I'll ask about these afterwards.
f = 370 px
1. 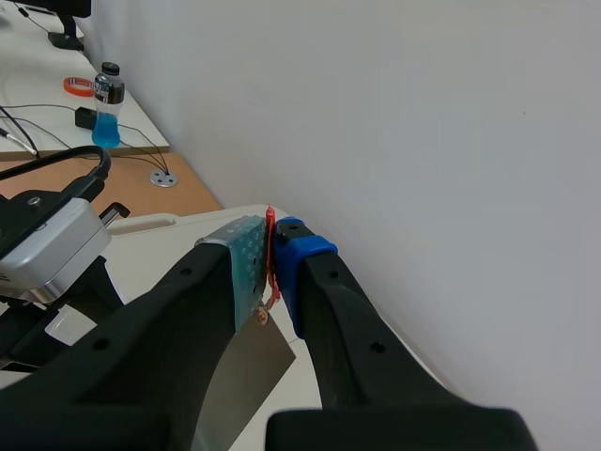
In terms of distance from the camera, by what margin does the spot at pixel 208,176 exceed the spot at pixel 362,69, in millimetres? 412
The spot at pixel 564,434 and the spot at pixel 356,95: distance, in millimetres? 613
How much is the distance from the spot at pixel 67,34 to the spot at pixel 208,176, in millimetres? 900
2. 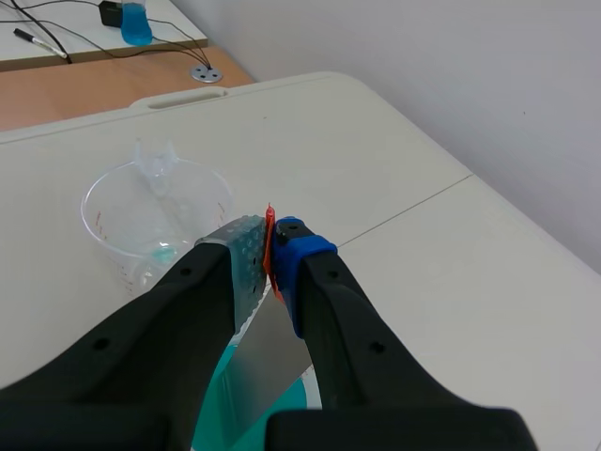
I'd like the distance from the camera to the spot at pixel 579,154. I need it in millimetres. 457
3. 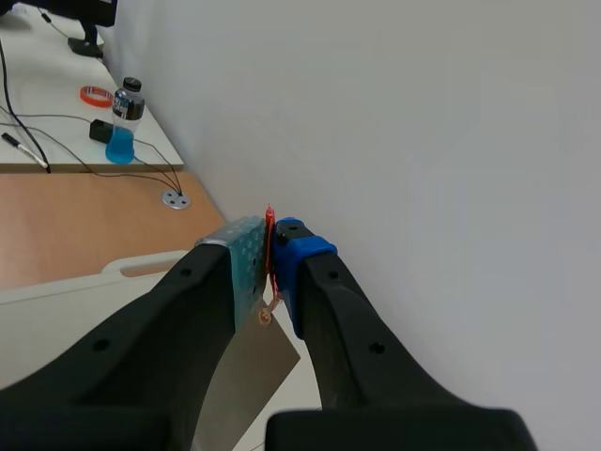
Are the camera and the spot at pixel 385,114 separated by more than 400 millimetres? Yes.
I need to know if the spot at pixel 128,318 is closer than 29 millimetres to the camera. No.
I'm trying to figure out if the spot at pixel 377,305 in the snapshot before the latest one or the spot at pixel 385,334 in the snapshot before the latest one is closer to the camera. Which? spot at pixel 385,334 in the snapshot before the latest one
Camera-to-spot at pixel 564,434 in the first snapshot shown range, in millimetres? 518
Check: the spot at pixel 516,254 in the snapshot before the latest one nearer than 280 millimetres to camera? No.
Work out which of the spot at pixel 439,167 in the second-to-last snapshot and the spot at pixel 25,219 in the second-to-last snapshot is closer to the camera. spot at pixel 25,219 in the second-to-last snapshot
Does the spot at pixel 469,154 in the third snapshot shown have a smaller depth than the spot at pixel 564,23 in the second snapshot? No.
